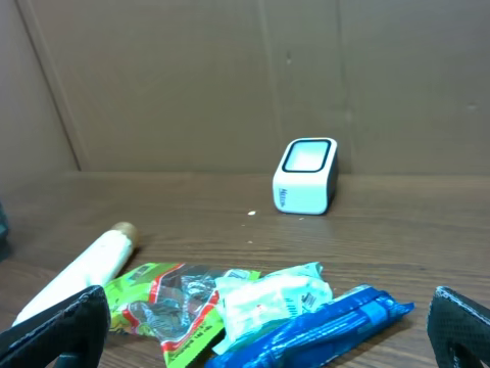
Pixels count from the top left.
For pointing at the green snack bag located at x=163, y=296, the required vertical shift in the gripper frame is down.
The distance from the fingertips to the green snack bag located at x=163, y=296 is 311 millimetres.
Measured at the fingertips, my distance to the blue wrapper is 205 millimetres.
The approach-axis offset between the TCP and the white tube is 277 millimetres.
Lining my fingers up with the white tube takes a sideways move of 223 millimetres left.
